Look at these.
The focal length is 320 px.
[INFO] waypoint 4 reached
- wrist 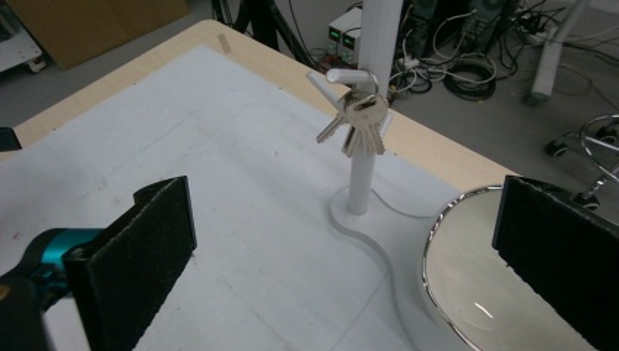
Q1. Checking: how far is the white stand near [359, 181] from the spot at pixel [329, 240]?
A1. 79 mm

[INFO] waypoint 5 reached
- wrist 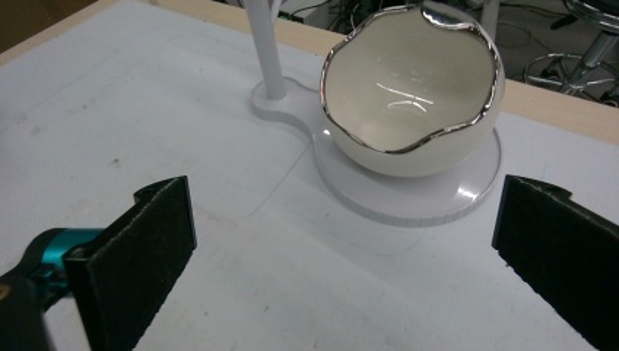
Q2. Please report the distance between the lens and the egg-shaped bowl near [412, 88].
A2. 292 mm

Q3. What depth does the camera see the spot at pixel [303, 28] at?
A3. 446 mm

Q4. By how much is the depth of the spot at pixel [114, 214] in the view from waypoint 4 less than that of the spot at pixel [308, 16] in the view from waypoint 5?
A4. 1088 mm

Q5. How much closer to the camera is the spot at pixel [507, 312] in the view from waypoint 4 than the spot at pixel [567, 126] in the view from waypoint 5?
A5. 45 mm

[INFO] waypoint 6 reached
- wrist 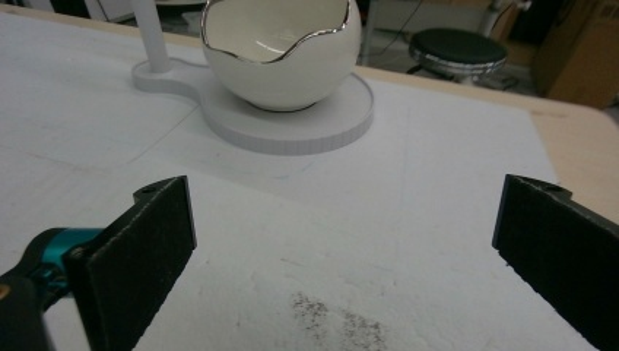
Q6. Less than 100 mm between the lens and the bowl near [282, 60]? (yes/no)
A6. No

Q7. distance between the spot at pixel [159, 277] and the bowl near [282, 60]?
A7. 184 mm

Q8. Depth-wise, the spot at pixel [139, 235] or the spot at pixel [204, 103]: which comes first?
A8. The spot at pixel [139, 235]

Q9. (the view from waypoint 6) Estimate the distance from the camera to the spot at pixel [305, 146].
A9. 259 mm

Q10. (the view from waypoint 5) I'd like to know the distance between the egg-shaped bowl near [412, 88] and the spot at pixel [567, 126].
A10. 167 mm

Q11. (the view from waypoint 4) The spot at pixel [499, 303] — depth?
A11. 274 mm

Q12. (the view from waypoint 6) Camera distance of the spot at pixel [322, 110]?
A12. 286 mm

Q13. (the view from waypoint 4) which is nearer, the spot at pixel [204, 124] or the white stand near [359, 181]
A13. The white stand near [359, 181]

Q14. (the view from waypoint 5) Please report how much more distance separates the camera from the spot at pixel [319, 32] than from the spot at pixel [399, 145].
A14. 155 mm

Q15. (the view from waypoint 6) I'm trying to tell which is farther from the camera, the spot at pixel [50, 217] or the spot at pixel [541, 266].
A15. The spot at pixel [50, 217]

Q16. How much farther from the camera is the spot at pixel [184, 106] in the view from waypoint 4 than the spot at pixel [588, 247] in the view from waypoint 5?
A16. 399 mm

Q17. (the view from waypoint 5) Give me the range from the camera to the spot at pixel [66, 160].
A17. 333 mm

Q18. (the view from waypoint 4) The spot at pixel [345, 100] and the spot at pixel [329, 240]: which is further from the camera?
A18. The spot at pixel [329, 240]

